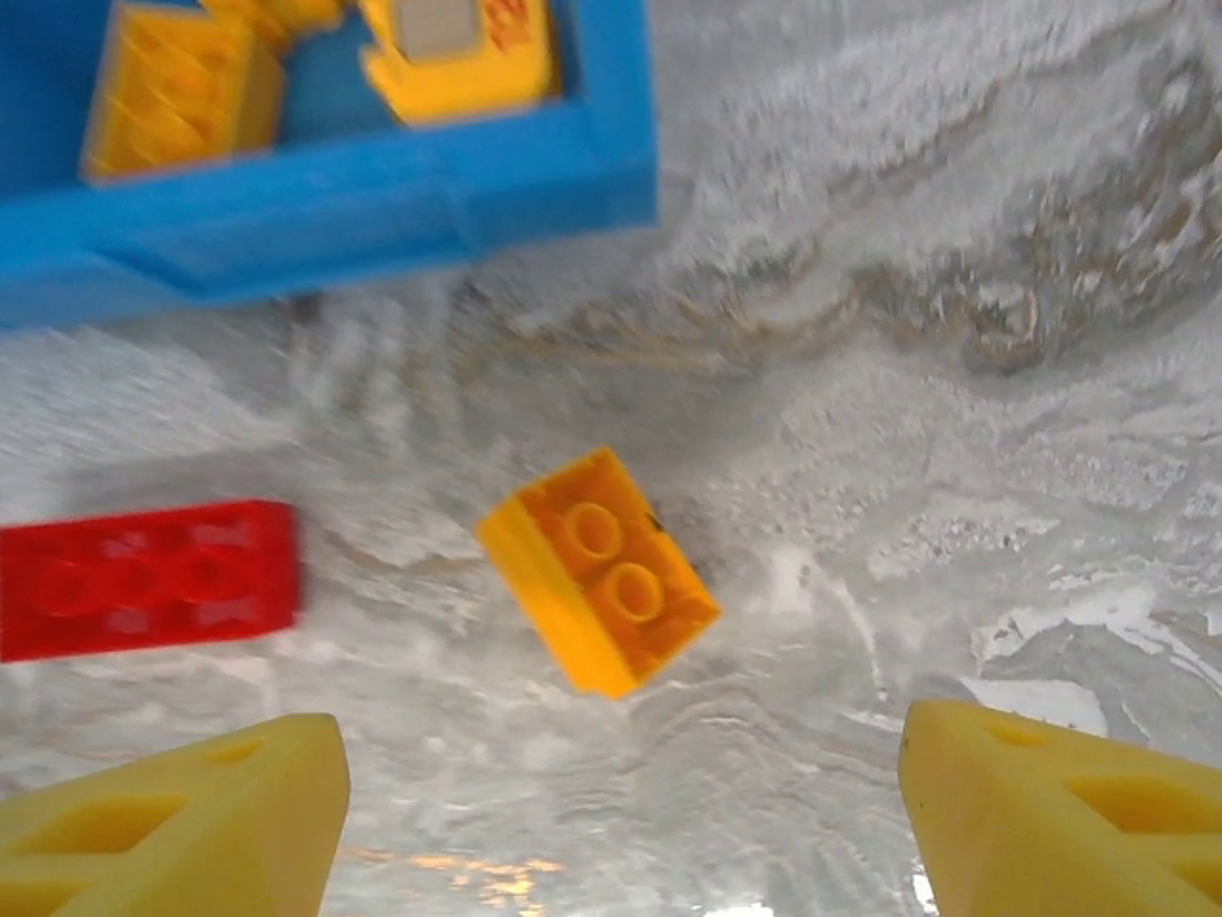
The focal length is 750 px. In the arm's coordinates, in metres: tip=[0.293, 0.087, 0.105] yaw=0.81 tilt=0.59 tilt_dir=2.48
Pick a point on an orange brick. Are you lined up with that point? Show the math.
Orange brick: at (598, 568)
Going straight down, the gripper lands at: (640, 675)
Offset right in the picture ≈ -0.009 m
Offset up in the picture ≈ 0.021 m
Picture right, in the arm's axes = (cos(yaw), sin(yaw)) = (cos(0.81), sin(0.81)) = (0.689, 0.724)
Picture up, in the arm's axes = (-sin(yaw), cos(yaw)) = (-0.724, 0.689)
Move = offset right * picture right + offset up * picture up = -0.009 * (0.689, 0.724) + 0.021 * (-0.724, 0.689) = (-0.021, 0.008) m
Target = tip + move = (0.293, 0.087) + (-0.021, 0.008) = (0.272, 0.095) m
Distance to move = sqrt((-0.021)^2 + 0.008^2) = 0.022 m
Lined up (within 0.02 m)? 0.022 >= 0.02, so no
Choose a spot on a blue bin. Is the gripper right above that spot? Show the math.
Blue bin: at (382, 211)
Going straight down, the gripper lands at: (640, 675)
Offset right in the picture ≈ -0.051 m
Offset up in the picture ≈ 0.095 m
Picture right, in the arm's axes = (cos(yaw), sin(yaw)) = (cos(0.81), sin(0.81)) = (0.689, 0.724)
Picture up, in the arm's axes = (-sin(yaw), cos(yaw)) = (-0.724, 0.689)
Move = offset right * picture right + offset up * picture up = -0.051 * (0.689, 0.724) + 0.095 * (-0.724, 0.689) = (-0.104, 0.029) m
Target = tip + move = (0.293, 0.087) + (-0.104, 0.029) = (0.189, 0.116) m
Distance to move = sqrt((-0.104)^2 + 0.029^2) = 0.108 m
Lined up (within 0.02 m)? 0.108 >= 0.02, so no
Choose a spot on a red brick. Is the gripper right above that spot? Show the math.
Red brick: at (144, 577)
Going straight down, the gripper lands at: (640, 675)
Offset right in the picture ≈ -0.114 m
Offset up in the picture ≈ 0.021 m
Picture right, in the arm's axes = (cos(yaw), sin(yaw)) = (cos(0.81), sin(0.81)) = (0.689, 0.724)
Picture up, in the arm's axes = (-sin(yaw), cos(yaw)) = (-0.724, 0.689)
Move = offset right * picture right + offset up * picture up = -0.114 * (0.689, 0.724) + 0.021 * (-0.724, 0.689) = (-0.094, -0.068) m
Target = tip + move = (0.293, 0.087) + (-0.094, -0.068) = (0.199, 0.019) m
Distance to move = sqrt((-0.094)^2 + (-0.068)^2) = 0.116 m
Lined up (within 0.02 m)? 0.116 >= 0.02, so no
